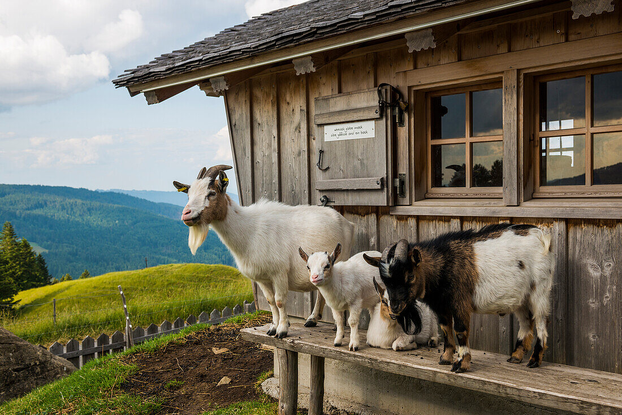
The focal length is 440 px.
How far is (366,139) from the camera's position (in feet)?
14.6

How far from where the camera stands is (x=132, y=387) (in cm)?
559

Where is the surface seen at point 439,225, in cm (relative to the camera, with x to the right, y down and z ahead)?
(119, 17, 412)

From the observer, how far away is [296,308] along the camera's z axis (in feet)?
17.5

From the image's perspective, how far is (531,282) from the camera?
3174mm

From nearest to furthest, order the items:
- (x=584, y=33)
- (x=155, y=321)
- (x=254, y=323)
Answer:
(x=584, y=33)
(x=254, y=323)
(x=155, y=321)

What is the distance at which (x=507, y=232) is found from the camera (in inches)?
131

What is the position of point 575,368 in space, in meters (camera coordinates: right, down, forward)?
(2.02, 1.23, 3.39)

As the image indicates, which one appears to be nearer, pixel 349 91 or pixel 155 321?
pixel 349 91

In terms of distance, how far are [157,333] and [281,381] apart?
4.86m

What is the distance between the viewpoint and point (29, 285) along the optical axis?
20.7 meters

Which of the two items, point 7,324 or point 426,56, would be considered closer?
point 426,56

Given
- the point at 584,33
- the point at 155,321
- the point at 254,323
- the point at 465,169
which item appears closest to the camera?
the point at 584,33

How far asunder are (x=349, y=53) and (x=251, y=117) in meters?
1.59

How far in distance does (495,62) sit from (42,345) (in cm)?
1090

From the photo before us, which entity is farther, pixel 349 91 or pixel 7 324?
pixel 7 324

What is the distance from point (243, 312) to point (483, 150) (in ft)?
23.9

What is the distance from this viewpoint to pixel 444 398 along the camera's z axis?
406 centimetres

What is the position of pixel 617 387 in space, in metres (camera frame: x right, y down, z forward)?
(2.04, 1.20, 2.95)

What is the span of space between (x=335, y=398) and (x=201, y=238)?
7.79 feet

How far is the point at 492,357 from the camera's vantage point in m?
3.54

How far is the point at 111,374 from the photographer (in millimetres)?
5906

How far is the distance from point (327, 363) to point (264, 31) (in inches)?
156
